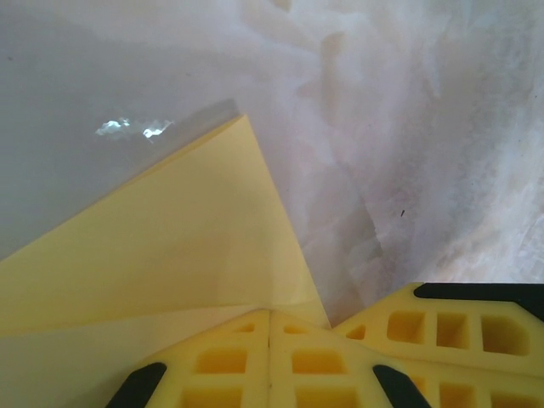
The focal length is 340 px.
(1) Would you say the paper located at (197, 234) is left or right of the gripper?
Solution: Left for the paper located at (197, 234).
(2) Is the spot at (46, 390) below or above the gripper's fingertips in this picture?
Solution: In the picture, the spot at (46, 390) is below the gripper's fingertips.
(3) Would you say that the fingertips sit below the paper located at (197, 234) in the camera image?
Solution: Yes.
